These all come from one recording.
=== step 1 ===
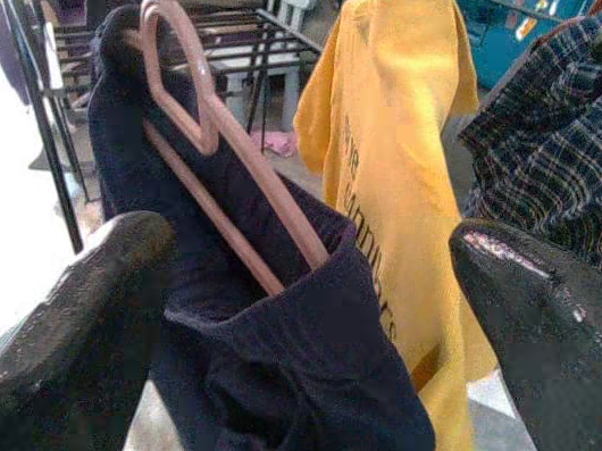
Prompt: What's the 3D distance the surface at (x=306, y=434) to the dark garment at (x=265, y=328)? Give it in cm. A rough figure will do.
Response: roughly 6 cm

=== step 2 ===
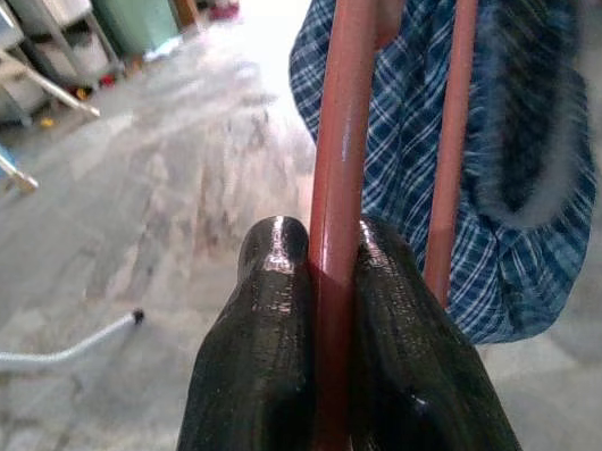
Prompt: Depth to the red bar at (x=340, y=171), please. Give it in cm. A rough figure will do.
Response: roughly 8 cm

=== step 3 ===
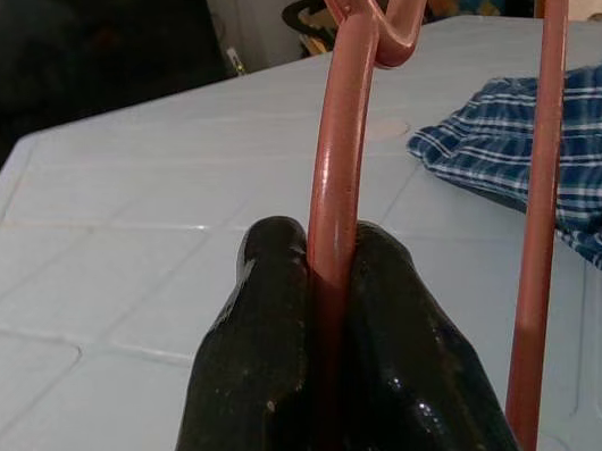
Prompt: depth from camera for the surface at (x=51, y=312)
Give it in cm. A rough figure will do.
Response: roughly 28 cm

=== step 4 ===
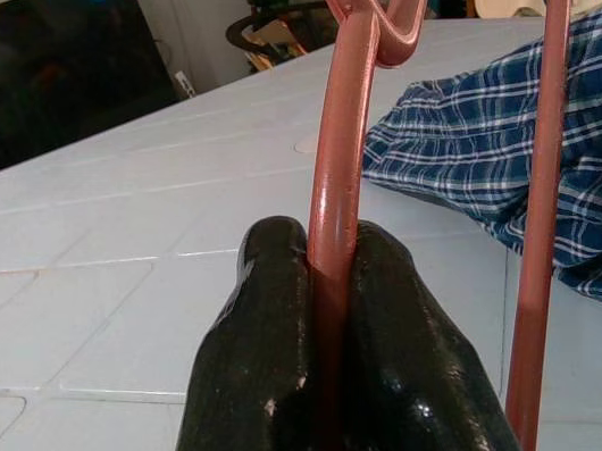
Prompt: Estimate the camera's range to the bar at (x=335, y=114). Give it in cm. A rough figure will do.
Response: roughly 8 cm

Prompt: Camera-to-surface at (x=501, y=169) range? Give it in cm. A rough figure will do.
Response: roughly 22 cm

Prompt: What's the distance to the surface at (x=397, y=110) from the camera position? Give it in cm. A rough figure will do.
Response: roughly 33 cm

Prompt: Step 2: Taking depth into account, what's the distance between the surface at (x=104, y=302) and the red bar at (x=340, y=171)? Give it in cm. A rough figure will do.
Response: roughly 124 cm

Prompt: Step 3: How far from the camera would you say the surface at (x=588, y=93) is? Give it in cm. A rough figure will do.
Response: roughly 21 cm

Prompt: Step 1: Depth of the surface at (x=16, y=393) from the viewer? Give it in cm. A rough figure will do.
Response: roughly 6 cm

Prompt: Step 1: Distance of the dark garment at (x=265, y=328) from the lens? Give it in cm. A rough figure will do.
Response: roughly 17 cm

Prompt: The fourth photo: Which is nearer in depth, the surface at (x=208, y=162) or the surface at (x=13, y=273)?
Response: the surface at (x=13, y=273)

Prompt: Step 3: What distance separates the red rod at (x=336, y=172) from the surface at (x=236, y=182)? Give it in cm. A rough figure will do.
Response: roughly 32 cm

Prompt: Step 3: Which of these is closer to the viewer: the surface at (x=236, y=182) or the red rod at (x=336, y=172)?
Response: the red rod at (x=336, y=172)

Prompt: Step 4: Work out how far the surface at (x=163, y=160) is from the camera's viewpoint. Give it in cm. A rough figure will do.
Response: roughly 51 cm

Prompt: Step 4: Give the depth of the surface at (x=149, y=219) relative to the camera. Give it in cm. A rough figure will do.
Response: roughly 39 cm

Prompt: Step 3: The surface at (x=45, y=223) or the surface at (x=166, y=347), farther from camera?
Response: the surface at (x=45, y=223)

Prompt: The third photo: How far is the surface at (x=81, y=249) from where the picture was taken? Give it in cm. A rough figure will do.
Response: roughly 35 cm

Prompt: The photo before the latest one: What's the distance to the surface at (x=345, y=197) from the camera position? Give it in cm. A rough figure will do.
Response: roughly 8 cm

